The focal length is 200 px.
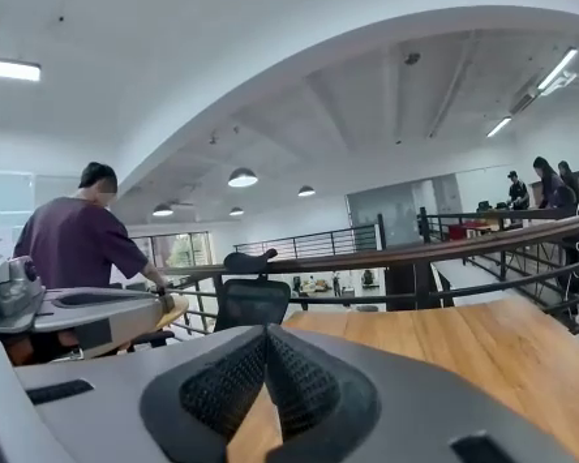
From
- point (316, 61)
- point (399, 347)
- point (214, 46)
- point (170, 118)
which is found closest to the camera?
point (399, 347)

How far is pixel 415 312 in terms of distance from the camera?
29.17 inches

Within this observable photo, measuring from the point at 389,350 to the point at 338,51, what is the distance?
154.8cm

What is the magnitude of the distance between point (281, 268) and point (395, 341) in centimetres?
68.2

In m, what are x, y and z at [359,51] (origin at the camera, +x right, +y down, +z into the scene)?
(0.479, -1.136, 0.975)

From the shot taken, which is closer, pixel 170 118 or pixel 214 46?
pixel 214 46

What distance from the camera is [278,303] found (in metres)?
0.960

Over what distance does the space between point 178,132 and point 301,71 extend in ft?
3.901

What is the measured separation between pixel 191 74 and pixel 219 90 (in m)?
0.576

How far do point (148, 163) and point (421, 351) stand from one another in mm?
2730

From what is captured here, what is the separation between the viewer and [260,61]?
3.563 feet

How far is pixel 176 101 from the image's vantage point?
151.1cm

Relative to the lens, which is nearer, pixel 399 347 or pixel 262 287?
pixel 399 347

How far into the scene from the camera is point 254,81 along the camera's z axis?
1.151 m

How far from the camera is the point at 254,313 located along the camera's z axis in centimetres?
101.9

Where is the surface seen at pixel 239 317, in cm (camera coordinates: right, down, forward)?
(-28.4, 50.4, 107.2)

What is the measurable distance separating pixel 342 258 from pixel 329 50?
1252 mm

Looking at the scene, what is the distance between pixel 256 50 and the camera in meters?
1.093

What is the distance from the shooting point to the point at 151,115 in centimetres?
173.4

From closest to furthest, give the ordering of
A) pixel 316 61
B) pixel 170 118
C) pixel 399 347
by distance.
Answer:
pixel 399 347
pixel 316 61
pixel 170 118

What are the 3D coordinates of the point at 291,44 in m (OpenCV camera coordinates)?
(0.047, -1.190, 0.980)

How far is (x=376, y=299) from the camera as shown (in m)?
0.993
